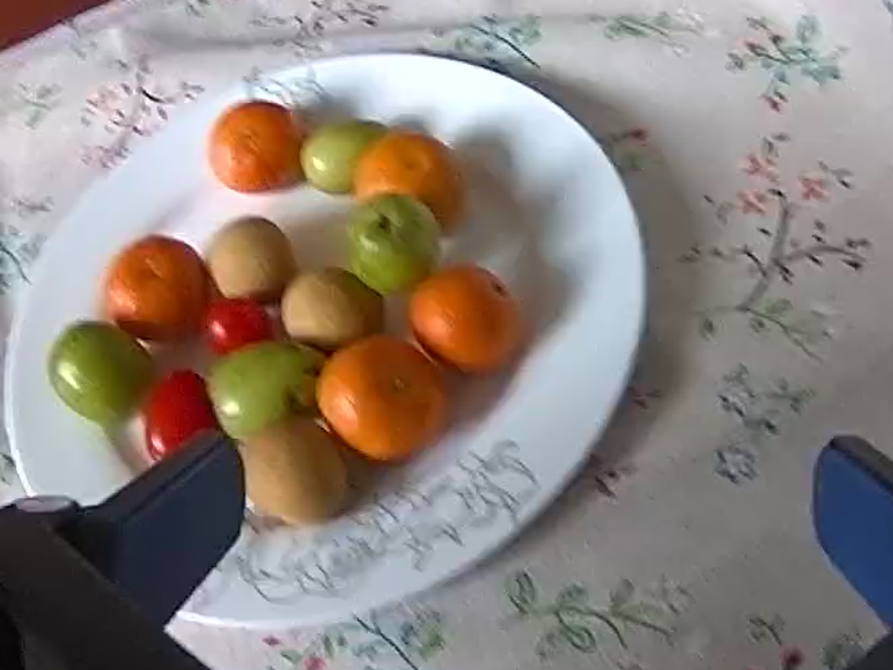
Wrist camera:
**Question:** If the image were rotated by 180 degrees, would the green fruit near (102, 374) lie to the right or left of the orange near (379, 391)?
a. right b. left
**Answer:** a

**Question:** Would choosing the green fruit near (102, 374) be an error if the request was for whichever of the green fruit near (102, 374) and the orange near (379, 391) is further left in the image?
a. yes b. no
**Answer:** b

